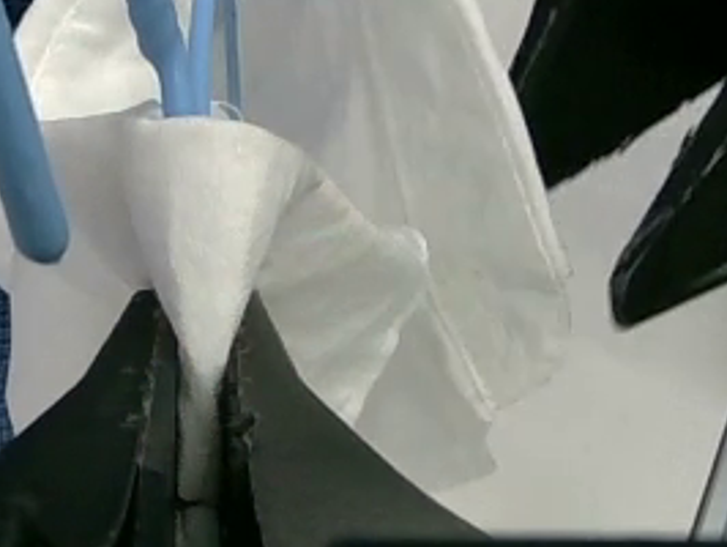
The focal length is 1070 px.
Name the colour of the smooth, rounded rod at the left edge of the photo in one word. Blue
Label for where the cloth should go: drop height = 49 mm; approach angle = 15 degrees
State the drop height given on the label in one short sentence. The drop height is 49 mm.
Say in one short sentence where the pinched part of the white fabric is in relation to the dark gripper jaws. The pinched part of the white fabric is between the two dark gripper jaws.
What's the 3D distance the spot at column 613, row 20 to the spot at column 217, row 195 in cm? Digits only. 14.4
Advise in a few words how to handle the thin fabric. Grip gently and avoid tearing it.
